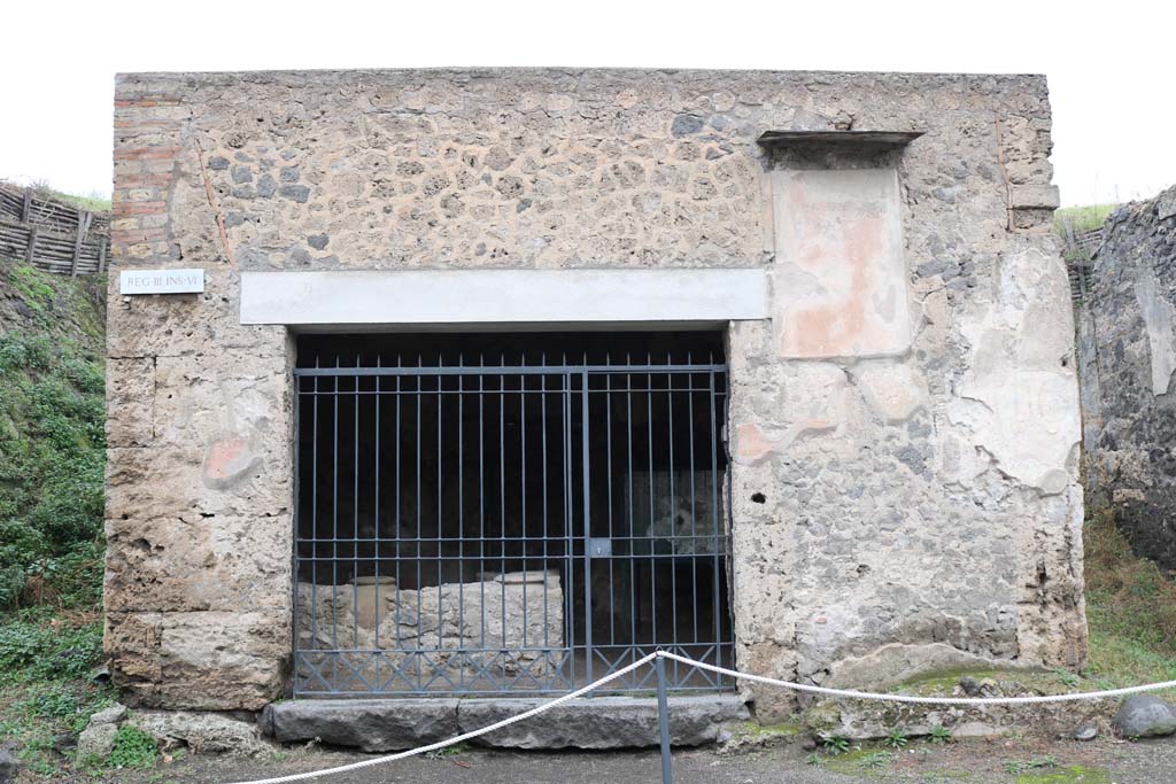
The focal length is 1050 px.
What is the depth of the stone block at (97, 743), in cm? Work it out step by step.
Opposite edges: (77, 740), (115, 740)
Real span: about 19.0 cm
Apparent span = 115 - 77 = 38 px
Depth = focal length * real span / apparent span = 1050 * 19.0 / 38 = 525.0 cm
